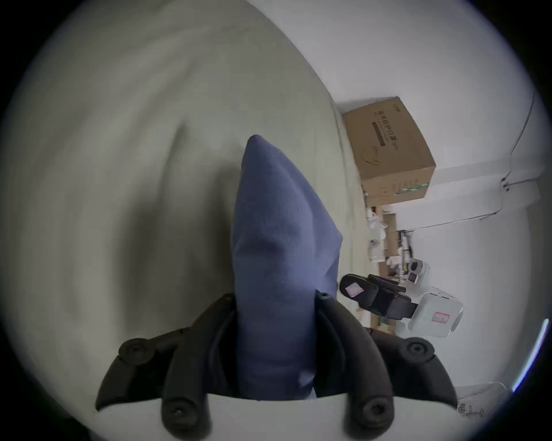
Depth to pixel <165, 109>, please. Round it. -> Close to 9 cm.
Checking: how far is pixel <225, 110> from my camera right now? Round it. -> About 13 cm from the camera.
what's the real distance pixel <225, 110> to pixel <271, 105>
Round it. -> My estimate is 10 cm.
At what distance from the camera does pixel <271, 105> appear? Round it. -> That's 20 cm.
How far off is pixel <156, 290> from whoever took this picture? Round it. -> Depth: 7 cm.
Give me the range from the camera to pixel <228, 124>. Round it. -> About 14 cm from the camera.
